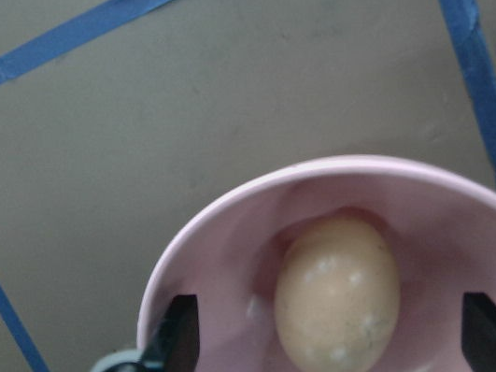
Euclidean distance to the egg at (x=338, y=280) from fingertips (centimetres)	2.8
